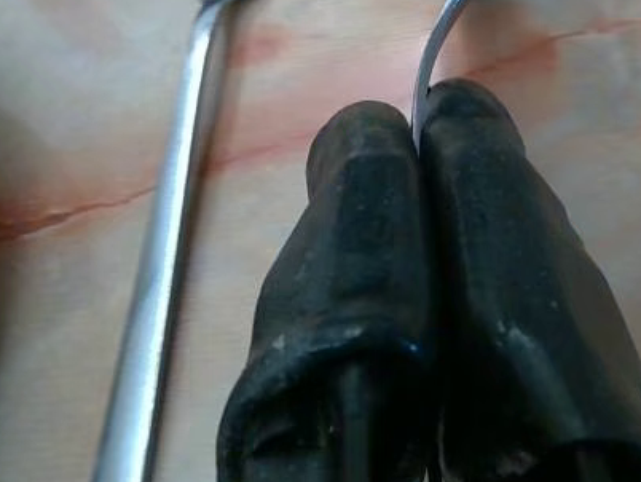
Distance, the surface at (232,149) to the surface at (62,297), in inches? 1.7 in.
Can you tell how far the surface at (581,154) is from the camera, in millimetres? 116 mm.
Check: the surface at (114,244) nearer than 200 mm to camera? Yes.
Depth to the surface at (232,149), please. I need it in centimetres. 13.3 cm.
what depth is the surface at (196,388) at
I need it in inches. 4.4 in.
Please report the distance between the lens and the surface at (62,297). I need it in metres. 0.128 m.
